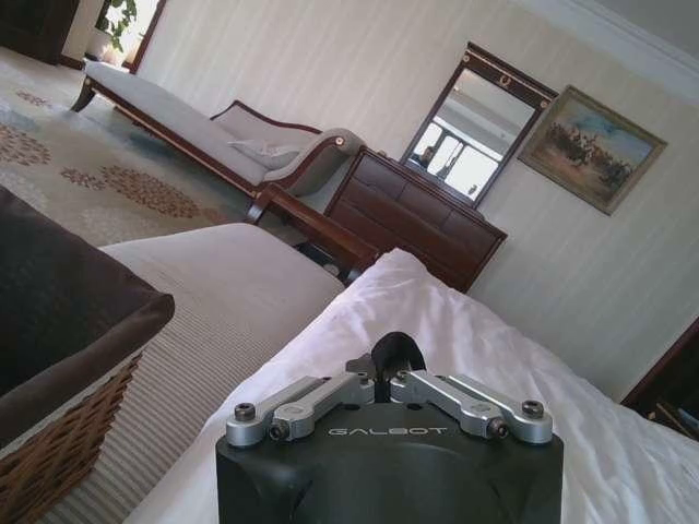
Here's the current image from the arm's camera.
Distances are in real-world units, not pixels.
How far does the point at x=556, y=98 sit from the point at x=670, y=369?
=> About 6.8 feet.
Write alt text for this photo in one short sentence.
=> A tilted view over a black robot gripper towards a white bed and dark wooden furniture in a carpeted bedroom.
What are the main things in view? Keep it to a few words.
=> Gripper, bed, bench, wicker basket, chaise longue, mirror, painting, carpet
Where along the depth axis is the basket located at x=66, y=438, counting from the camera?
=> About 1.1 feet.
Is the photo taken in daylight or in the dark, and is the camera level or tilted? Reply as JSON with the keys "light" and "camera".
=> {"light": "daylight", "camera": "tilted"}
